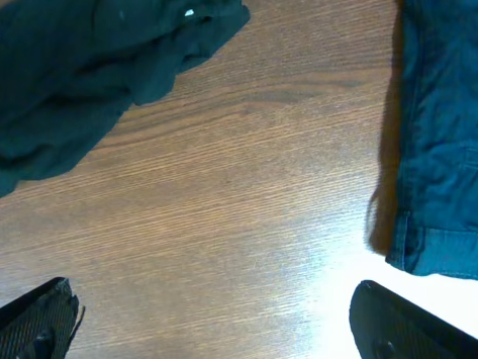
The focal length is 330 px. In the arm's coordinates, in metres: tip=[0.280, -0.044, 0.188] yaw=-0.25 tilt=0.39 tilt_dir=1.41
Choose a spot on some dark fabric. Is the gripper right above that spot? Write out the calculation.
Dark fabric: pixel (70, 57)
Where the gripper would land: (221, 207)
Gap right in the picture ≈ -0.127 m
Gap up in the picture ≈ 0.126 m
Picture right, in the arm's axes = (cos(yaw), sin(yaw)) = (cos(-0.25), sin(-0.25)) = (0.969, -0.247)
Picture up, in the arm's axes = (-sin(yaw), cos(yaw)) = (0.247, 0.969)
Move = gap right * picture right + gap up * picture up = -0.127 * (0.969, -0.247) + 0.126 * (0.247, 0.969) = (-0.092, 0.153) m
Goal = tip + move = (0.280, -0.044) + (-0.092, 0.153) = (0.188, 0.109) m
Length of the move = sqrt((-0.092)^2 + 0.153^2) = 0.179 m
Lined up (within 0.02 m)? 0.179 >= 0.02, so no
